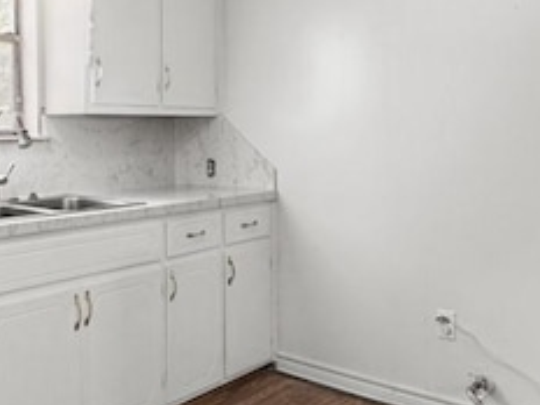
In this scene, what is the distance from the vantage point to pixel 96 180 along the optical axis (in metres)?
3.60

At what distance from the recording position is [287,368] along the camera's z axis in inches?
150

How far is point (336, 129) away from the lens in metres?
3.55

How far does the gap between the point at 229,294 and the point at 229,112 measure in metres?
1.00

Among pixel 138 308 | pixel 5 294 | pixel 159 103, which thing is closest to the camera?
pixel 5 294

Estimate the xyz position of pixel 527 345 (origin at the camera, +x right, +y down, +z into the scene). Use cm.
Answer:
(99, 55, 314)

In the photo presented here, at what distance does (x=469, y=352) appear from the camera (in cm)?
328

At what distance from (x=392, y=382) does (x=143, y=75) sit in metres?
1.80

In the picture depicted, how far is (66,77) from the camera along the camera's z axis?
322cm

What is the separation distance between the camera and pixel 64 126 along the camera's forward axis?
3.41 metres

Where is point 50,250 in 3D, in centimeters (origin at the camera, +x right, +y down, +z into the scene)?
(-78, 17, 253)

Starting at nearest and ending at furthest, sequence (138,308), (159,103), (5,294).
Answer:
(5,294)
(138,308)
(159,103)

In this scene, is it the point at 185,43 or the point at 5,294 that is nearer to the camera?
the point at 5,294

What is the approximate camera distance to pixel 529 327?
3135mm

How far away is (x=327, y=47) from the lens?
3543mm

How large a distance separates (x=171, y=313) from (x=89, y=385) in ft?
1.68

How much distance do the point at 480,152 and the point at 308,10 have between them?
3.51ft

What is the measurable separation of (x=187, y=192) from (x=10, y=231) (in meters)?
1.45

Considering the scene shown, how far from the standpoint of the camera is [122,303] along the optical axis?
9.41 feet

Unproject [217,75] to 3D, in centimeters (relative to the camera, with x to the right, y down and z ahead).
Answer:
(-29, -68, 388)

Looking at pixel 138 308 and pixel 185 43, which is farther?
pixel 185 43

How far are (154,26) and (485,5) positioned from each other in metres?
1.47
